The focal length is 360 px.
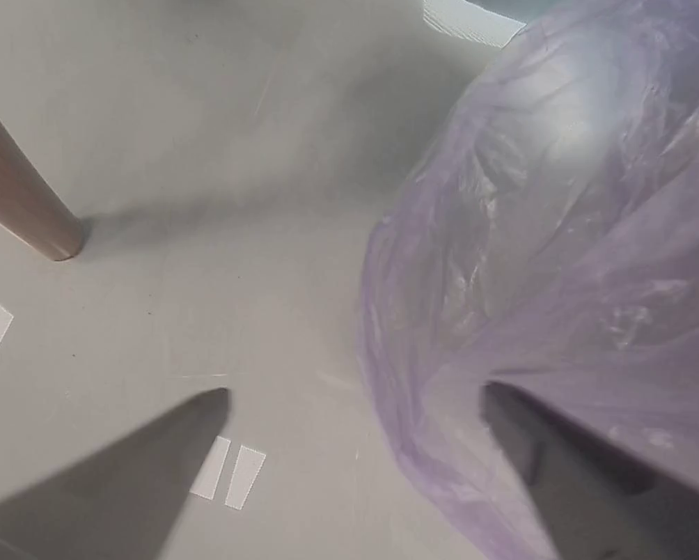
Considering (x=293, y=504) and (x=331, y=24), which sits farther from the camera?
(x=331, y=24)

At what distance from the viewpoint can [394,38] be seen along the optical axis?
0.996 ft

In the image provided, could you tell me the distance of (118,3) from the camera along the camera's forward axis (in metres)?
0.198

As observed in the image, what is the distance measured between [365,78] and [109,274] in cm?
25.3

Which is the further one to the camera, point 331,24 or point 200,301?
point 331,24

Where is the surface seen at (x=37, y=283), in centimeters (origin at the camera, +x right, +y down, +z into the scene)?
(-18.4, 1.0, 17.4)

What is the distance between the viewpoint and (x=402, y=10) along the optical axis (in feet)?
1.026

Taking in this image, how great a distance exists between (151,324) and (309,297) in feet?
0.336

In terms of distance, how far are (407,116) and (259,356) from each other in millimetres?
233

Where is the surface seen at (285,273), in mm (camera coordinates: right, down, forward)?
(-42, -4, 240)

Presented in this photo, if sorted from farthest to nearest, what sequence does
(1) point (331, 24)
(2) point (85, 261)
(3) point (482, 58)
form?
(3) point (482, 58) > (1) point (331, 24) > (2) point (85, 261)

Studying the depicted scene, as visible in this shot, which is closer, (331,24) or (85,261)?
(85,261)

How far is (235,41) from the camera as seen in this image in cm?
23.7

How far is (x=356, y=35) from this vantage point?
0.933 ft

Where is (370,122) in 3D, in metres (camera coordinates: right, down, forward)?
(0.018, -0.130, 0.280)

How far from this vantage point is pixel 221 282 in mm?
222

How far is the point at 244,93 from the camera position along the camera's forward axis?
23.8cm

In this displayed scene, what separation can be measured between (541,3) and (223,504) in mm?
560

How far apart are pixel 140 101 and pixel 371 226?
192 millimetres

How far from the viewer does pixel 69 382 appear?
17.8 cm

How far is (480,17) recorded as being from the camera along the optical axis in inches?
13.59

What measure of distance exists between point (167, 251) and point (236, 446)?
128 millimetres

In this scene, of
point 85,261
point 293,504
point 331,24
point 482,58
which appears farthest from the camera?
point 482,58
